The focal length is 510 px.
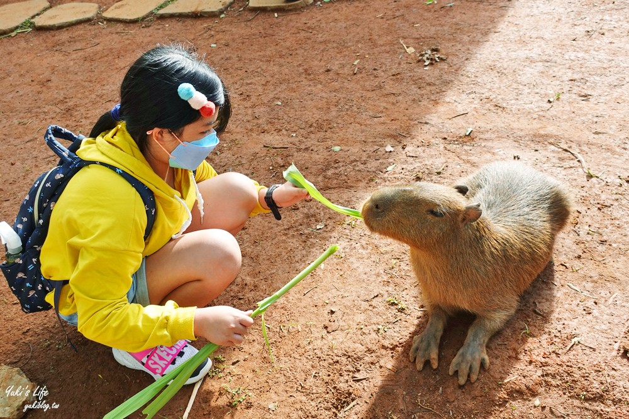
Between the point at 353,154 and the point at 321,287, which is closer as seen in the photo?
the point at 321,287

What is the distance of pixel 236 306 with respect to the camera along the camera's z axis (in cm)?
271

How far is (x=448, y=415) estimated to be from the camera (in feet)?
6.62

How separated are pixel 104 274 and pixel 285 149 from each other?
2.05 meters

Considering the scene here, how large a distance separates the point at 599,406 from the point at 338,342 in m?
1.09

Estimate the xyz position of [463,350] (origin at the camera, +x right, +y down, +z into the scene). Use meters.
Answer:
(0.63, 0.59, 2.15)

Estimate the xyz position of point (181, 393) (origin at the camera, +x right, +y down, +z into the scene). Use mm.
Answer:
(-604, 836, 2314)

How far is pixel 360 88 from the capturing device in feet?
13.9

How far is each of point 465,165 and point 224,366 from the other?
1921mm

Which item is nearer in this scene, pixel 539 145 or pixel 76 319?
pixel 76 319

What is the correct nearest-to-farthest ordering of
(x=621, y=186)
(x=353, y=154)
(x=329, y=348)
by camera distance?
(x=329, y=348) → (x=621, y=186) → (x=353, y=154)

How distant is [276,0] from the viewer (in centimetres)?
593

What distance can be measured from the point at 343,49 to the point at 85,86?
254 cm

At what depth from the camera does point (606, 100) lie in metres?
3.59

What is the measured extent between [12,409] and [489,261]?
219 cm

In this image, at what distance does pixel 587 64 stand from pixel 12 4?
7.19m

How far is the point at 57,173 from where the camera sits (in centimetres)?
197

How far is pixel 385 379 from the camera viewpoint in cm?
221

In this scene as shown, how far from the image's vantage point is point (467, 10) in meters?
5.07

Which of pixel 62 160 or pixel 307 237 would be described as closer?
pixel 62 160

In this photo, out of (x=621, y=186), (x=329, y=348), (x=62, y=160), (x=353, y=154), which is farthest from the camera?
(x=353, y=154)

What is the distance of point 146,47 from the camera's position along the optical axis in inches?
216

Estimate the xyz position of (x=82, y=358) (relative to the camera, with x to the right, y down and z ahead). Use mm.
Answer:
(-1134, 727, 2488)
